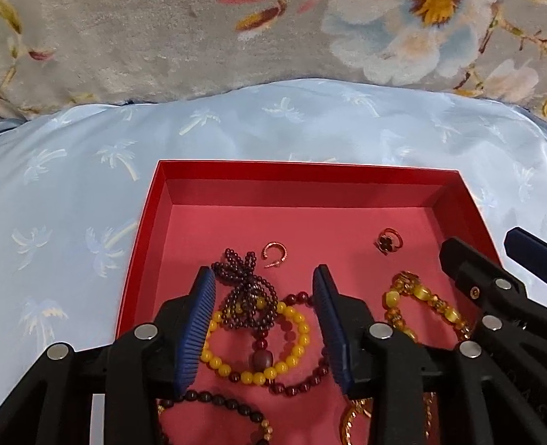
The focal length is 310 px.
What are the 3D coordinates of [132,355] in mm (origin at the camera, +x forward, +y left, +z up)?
(67, 35, -35)

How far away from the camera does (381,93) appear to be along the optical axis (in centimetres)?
31.8

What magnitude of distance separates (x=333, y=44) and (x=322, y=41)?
0.01 m

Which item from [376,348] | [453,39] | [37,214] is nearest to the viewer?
[376,348]

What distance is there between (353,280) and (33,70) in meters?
0.41

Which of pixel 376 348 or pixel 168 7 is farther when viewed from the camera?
pixel 168 7

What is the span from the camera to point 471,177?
0.27 meters

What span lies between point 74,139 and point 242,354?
0.26 m

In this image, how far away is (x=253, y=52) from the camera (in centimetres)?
30.0

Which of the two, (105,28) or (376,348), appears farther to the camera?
(105,28)

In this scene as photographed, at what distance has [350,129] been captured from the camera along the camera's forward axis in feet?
0.89

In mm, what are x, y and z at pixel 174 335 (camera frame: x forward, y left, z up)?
(81, 28, -33)

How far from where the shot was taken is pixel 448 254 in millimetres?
131

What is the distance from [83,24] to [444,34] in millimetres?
412

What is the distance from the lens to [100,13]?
21.9cm

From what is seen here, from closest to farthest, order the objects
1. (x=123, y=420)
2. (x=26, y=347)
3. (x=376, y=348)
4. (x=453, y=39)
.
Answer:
(x=123, y=420) → (x=376, y=348) → (x=26, y=347) → (x=453, y=39)

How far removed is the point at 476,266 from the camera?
111mm

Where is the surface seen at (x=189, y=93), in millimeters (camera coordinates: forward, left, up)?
(344, 103, 157)

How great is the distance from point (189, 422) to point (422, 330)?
0.17 metres

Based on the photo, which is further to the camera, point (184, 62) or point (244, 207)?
point (184, 62)

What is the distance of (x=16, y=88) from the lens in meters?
0.27

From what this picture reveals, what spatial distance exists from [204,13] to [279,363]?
30.6 centimetres

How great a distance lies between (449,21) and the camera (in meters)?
0.26
